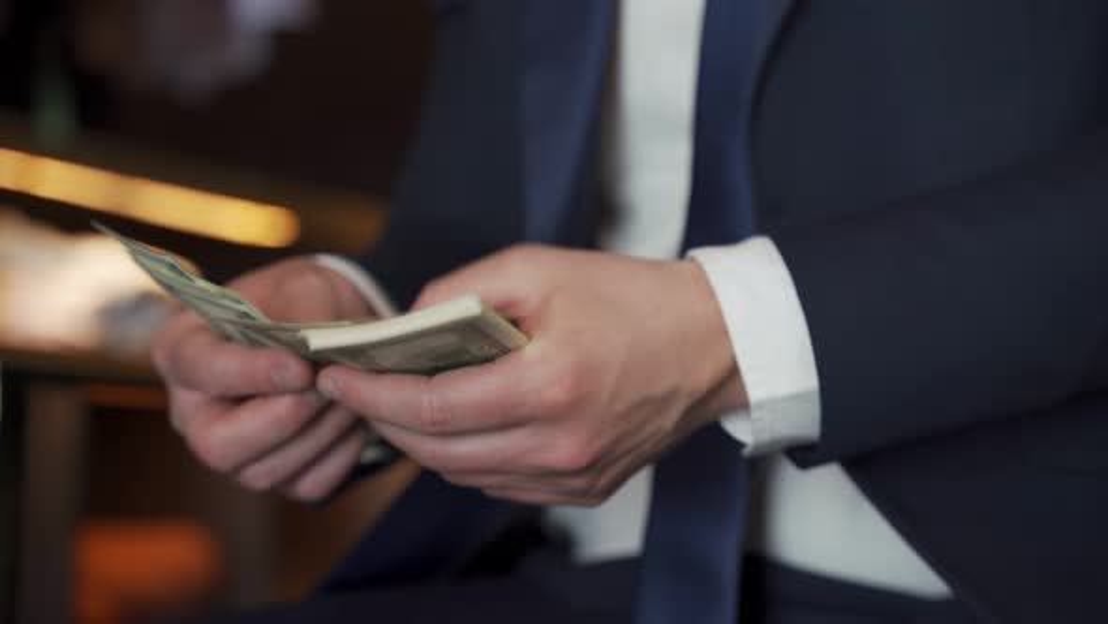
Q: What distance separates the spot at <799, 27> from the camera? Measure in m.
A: Its depth is about 0.712 m.
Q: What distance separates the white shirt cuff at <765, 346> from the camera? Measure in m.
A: Its depth is about 0.621 m.
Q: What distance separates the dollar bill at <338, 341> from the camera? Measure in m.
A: Its depth is about 0.568 m.
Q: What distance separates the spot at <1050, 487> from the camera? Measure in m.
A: Its depth is about 0.660 m.
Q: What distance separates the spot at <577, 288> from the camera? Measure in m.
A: Its depth is about 0.603 m.
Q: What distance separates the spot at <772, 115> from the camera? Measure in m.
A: Its depth is about 0.714 m.
